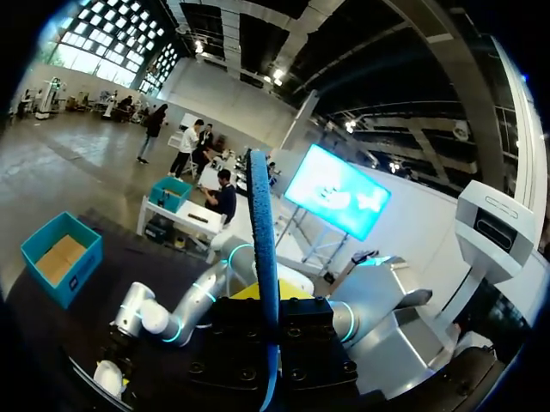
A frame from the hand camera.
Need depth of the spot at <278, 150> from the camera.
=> 712.7 centimeters.
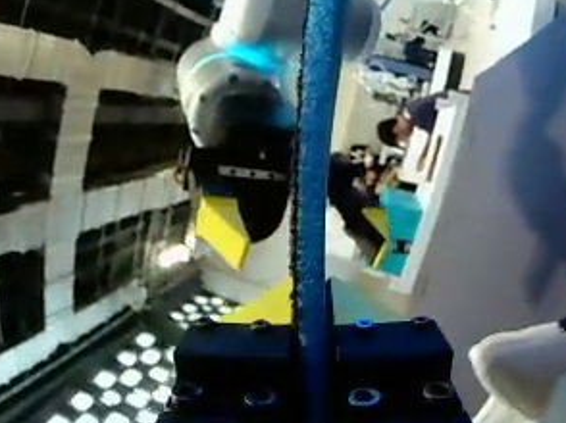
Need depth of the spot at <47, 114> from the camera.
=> 431.0 centimeters.
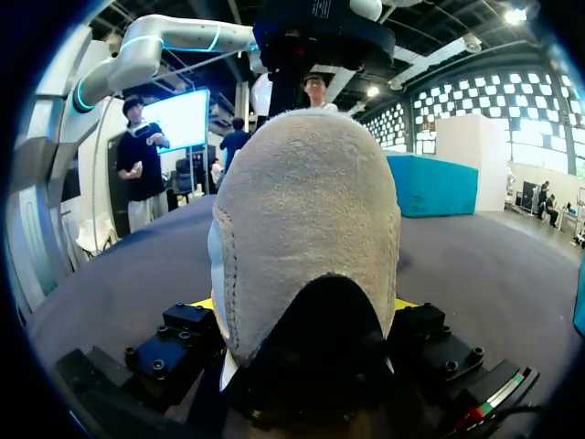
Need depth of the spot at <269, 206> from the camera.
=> 5.6 centimeters.
